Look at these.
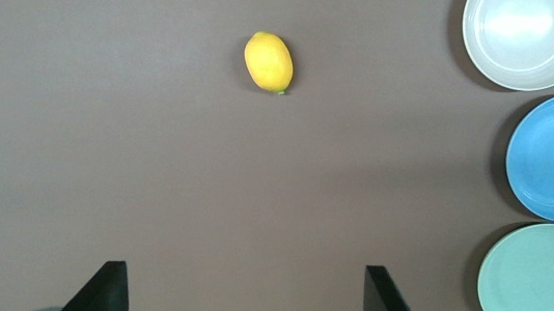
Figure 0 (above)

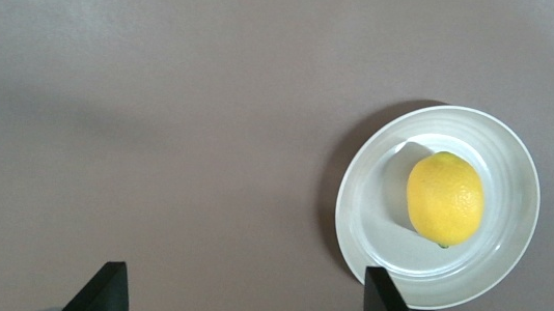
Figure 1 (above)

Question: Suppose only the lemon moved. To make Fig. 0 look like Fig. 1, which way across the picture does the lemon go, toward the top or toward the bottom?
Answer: toward the bottom

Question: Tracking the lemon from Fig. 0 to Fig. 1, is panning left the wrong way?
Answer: yes

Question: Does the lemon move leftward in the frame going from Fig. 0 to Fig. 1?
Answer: no

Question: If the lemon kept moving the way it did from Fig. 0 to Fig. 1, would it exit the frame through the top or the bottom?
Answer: the bottom

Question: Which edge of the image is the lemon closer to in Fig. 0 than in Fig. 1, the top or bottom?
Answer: top

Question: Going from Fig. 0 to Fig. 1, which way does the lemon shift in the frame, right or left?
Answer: right

